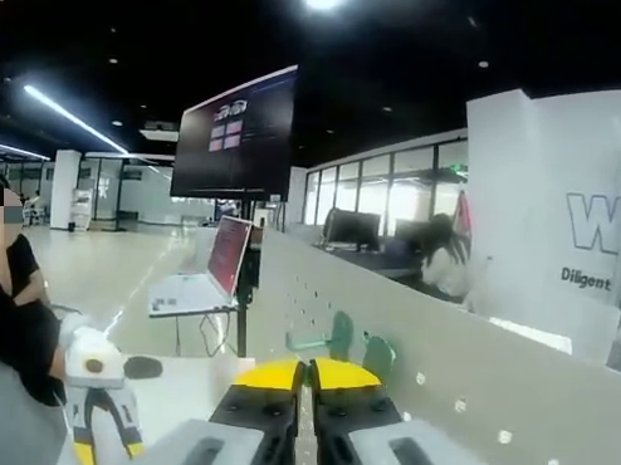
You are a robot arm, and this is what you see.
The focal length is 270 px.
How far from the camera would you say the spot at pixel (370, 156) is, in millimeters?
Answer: 4529 millimeters
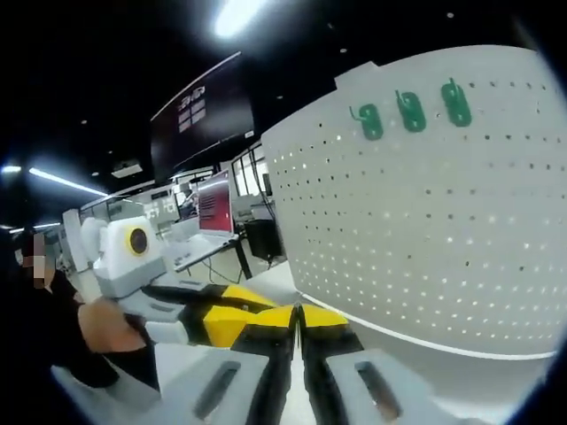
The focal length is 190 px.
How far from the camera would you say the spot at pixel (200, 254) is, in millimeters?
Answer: 546 millimeters
